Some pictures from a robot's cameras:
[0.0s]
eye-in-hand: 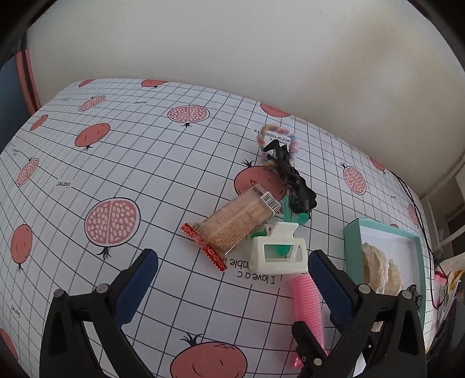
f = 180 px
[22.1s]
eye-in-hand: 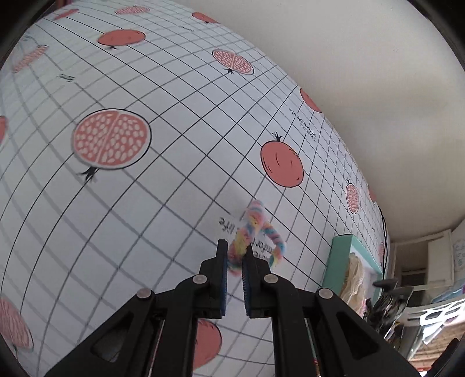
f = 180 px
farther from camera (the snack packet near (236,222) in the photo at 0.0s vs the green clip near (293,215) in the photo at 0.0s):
The green clip
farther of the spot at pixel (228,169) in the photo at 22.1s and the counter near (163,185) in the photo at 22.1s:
The spot at pixel (228,169) in the photo at 22.1s
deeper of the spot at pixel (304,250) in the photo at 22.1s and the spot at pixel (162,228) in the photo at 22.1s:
The spot at pixel (304,250) in the photo at 22.1s
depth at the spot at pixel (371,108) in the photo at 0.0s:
28.0 centimeters
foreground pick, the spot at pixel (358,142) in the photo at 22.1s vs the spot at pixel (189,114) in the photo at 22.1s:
The spot at pixel (189,114) in the photo at 22.1s
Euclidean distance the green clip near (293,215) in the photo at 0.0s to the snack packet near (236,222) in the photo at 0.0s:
7.0 centimeters
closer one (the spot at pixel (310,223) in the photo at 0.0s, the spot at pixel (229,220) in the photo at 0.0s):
The spot at pixel (229,220) in the photo at 0.0s
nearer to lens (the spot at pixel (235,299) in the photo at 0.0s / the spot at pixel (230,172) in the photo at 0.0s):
The spot at pixel (235,299) in the photo at 0.0s
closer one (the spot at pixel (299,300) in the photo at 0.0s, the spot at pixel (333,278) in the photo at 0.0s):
The spot at pixel (333,278) in the photo at 0.0s
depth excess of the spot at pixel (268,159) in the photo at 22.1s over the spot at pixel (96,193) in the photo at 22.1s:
8.8 centimeters
